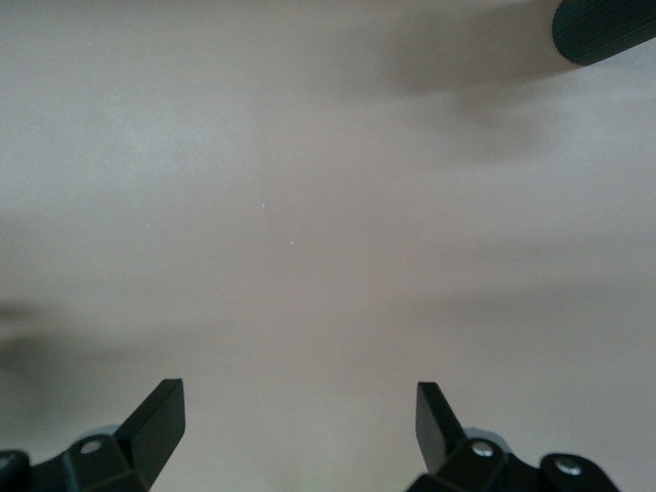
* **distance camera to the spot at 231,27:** 523 mm
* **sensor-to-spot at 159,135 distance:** 553 mm
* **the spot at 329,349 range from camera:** 605 mm
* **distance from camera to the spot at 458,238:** 567 mm
